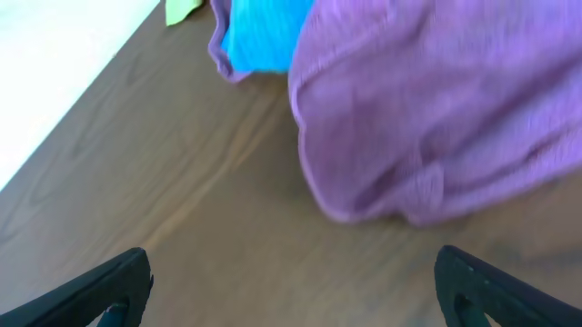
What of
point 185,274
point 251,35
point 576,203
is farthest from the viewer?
point 185,274

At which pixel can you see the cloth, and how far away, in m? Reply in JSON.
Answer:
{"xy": [427, 118], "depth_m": 0.190}

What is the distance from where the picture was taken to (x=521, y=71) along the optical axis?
17.2 cm

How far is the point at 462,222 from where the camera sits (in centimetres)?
18.4

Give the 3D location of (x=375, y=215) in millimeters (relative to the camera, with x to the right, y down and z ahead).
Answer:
(60, 37, 205)

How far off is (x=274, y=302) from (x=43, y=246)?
36.0 centimetres

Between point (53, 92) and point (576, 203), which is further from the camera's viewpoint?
point (53, 92)

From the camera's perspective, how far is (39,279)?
0.37 meters

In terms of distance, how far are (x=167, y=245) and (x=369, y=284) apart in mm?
197

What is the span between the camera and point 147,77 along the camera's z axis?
1.330 feet

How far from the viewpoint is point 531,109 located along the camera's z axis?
0.17 metres

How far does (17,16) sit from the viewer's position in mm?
399

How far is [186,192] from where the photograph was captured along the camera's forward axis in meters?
0.30

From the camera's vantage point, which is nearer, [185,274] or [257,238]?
[257,238]

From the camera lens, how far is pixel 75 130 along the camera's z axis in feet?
1.49

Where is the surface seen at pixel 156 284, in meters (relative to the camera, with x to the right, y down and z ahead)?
(-0.126, 0.118, 0.281)

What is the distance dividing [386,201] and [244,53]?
0.17 m

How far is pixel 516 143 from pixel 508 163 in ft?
0.04
